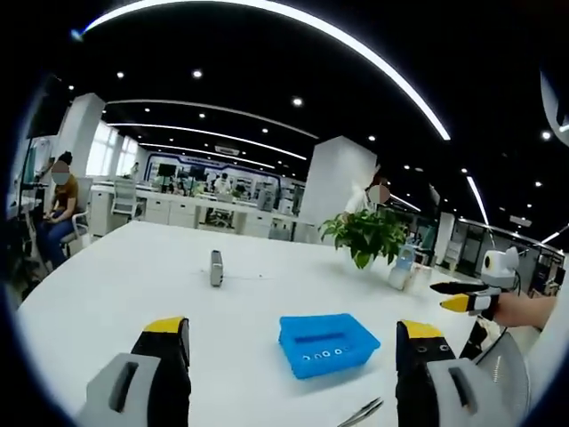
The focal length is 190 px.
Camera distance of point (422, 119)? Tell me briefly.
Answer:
Point (422, 119) is at a depth of 1928 mm.
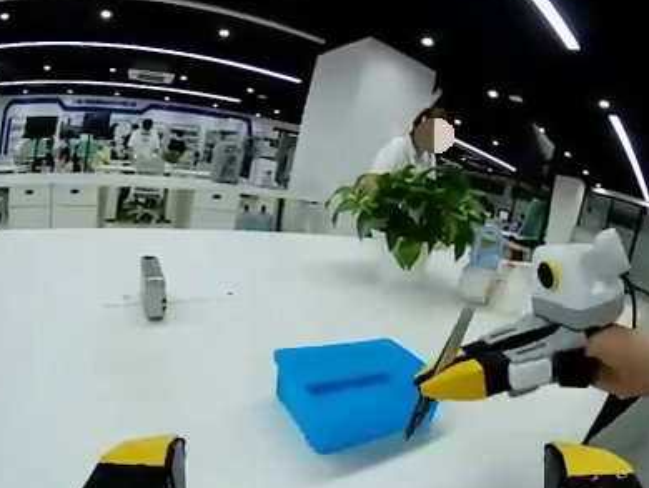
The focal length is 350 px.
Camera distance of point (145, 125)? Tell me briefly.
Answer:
Point (145, 125) is at a depth of 5030 mm.
